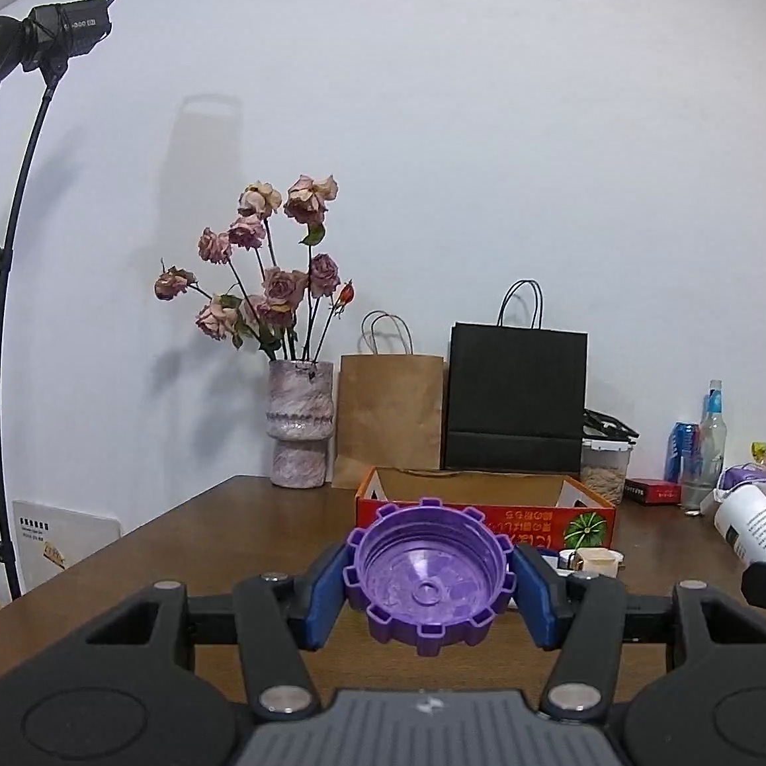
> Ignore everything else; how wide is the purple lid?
Around 1.8 inches, I'd say.
